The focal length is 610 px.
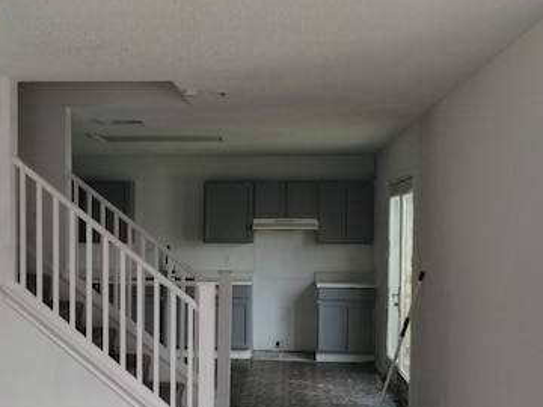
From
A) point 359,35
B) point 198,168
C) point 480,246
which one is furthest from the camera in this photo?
point 198,168

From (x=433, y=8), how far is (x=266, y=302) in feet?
18.0

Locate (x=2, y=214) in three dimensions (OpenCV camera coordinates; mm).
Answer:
(-1601, 64, 3496)

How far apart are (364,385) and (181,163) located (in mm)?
3451

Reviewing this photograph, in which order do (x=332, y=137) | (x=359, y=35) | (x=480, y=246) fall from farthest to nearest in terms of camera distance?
(x=332, y=137), (x=480, y=246), (x=359, y=35)

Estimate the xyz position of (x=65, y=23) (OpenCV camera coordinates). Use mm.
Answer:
(-875, -763, 2575)

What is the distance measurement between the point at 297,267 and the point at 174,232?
63.2 inches

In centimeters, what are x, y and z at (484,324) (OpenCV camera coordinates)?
(108, 62, 321)

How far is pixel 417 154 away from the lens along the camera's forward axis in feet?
16.9

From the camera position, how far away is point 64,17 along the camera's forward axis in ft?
8.21

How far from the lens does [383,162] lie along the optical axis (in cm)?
691

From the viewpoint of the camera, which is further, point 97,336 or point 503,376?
point 97,336

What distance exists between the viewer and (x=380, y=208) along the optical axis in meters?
7.07

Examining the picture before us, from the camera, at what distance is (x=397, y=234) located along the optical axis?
20.7ft

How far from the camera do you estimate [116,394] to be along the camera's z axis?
345 cm

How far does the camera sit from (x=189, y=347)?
3.54 meters

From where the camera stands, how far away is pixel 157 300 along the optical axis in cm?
385

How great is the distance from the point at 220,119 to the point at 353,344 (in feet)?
11.0

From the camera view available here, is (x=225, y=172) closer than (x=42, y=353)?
No

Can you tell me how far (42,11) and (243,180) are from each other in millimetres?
5132

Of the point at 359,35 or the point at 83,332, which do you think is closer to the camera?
the point at 359,35

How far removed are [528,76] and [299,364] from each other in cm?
482

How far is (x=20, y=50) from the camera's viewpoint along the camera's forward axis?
9.74ft
